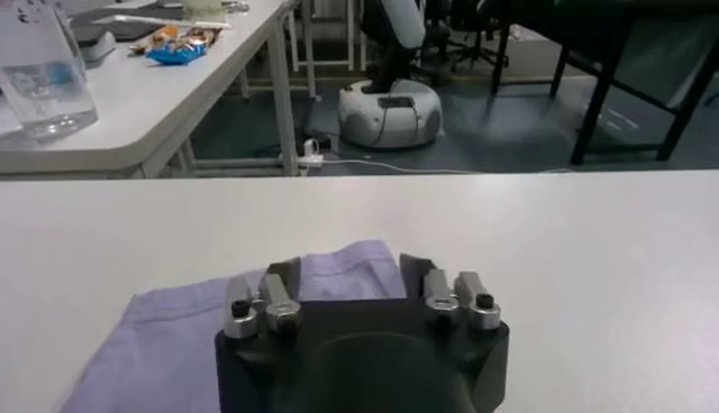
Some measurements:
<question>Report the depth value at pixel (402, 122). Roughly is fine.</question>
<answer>6 ft</answer>
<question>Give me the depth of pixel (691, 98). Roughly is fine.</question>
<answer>6 ft</answer>
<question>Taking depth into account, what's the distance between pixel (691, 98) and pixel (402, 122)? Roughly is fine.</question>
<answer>5 ft</answer>
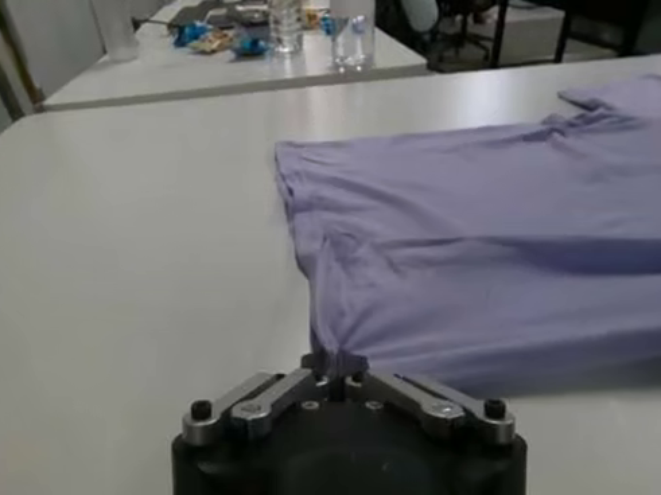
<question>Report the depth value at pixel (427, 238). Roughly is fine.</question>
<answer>1 ft</answer>
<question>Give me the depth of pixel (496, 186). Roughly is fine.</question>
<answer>1 ft</answer>
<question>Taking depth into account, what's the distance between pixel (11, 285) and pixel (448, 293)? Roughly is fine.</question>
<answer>1 ft</answer>
